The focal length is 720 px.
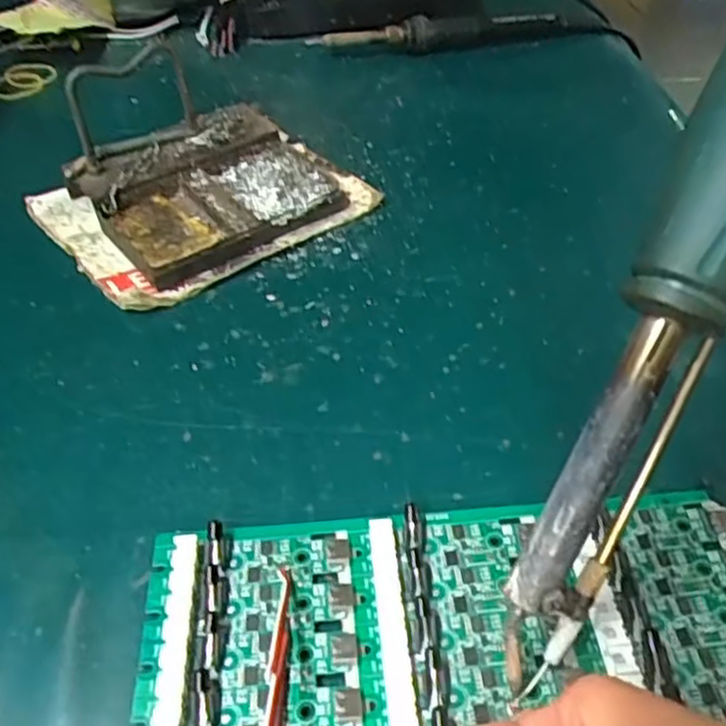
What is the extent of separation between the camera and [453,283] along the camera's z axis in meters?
0.337

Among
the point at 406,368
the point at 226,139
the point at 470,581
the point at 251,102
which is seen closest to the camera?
the point at 470,581

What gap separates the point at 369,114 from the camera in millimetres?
458

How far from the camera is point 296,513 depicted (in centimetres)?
24.9

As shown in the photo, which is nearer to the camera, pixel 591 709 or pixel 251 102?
pixel 591 709

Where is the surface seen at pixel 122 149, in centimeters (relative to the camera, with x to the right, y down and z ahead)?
(-12.5, -11.1, 37.6)

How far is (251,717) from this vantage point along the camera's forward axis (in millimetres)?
199

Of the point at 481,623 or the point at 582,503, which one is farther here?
the point at 481,623

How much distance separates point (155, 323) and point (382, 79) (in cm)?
26.3

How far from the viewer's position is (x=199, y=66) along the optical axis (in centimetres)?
49.6

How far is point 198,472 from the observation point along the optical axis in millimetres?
263

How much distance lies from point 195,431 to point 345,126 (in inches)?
9.50

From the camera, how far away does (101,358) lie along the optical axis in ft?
1.007

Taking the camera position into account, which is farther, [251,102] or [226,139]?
[251,102]

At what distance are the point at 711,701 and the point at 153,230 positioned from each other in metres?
0.299

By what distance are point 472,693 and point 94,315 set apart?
22.7cm

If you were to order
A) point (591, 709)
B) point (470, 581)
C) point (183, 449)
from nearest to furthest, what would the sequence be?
point (591, 709) → point (470, 581) → point (183, 449)

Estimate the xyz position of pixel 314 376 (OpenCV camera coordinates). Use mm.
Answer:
(-20, 6, 297)

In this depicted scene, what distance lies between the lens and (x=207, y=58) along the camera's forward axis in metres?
0.506

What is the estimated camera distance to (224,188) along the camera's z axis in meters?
0.378

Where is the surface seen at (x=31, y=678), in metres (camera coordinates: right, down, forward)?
(-0.097, 0.092, 0.211)

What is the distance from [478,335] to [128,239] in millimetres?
173

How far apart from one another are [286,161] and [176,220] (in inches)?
2.95
